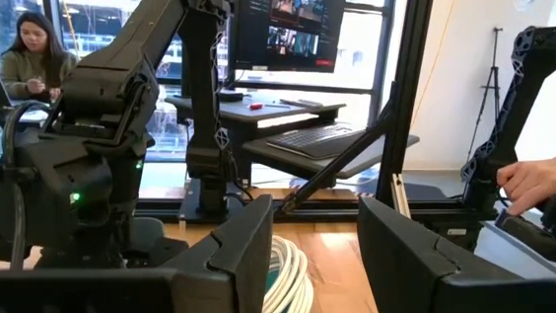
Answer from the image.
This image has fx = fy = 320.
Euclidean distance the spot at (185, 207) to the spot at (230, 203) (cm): 9
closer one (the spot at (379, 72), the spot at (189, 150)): spot at (189, 150)
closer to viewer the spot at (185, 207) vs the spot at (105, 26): spot at (185, 207)
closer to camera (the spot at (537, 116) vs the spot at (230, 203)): spot at (230, 203)
